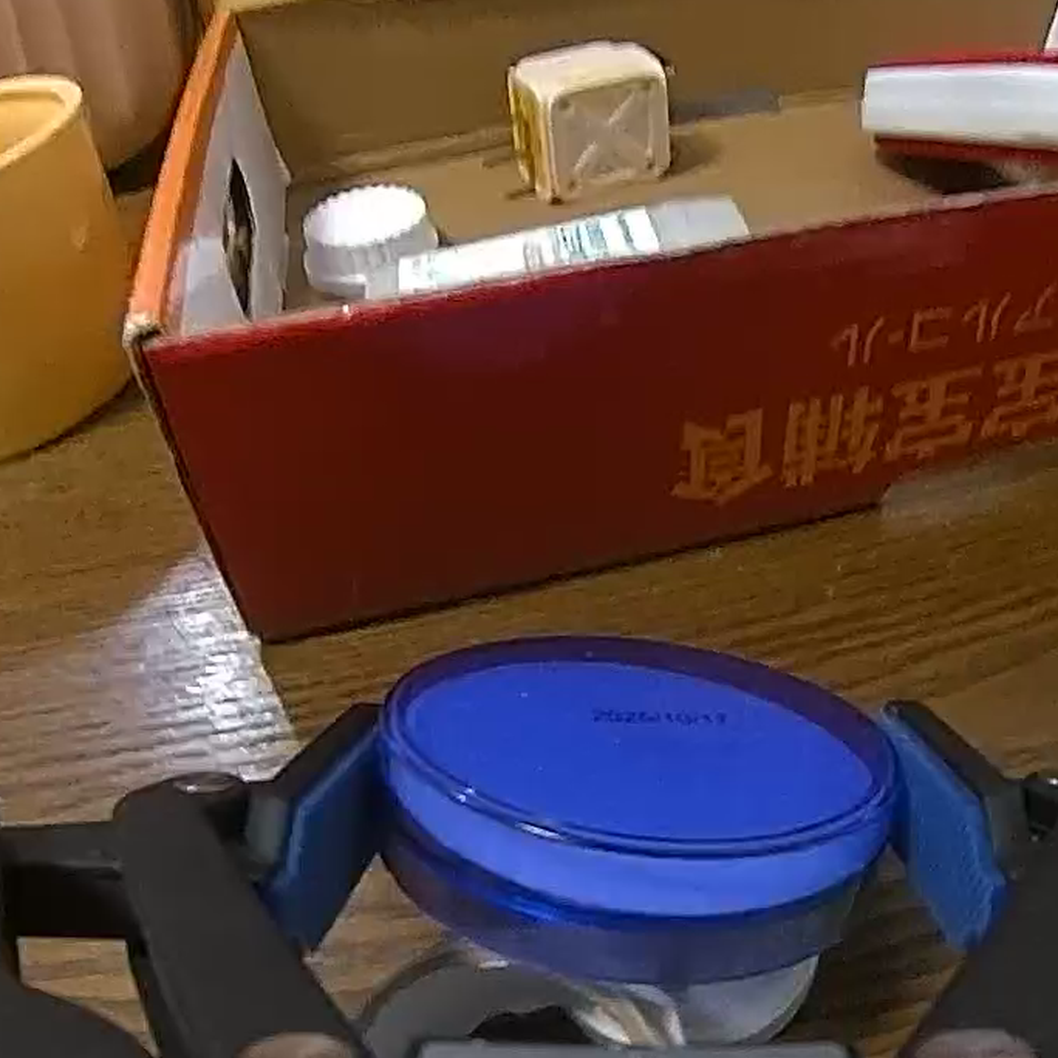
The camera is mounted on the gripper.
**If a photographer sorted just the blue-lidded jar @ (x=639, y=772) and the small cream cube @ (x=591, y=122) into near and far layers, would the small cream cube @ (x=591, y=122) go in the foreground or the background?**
the background

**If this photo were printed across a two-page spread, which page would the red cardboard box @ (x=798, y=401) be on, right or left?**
right

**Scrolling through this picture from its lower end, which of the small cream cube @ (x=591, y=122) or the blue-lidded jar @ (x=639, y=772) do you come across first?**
the blue-lidded jar

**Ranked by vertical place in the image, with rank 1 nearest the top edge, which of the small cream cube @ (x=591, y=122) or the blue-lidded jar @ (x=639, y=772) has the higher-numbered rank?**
the blue-lidded jar

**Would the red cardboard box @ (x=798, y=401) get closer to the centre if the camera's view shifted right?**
yes

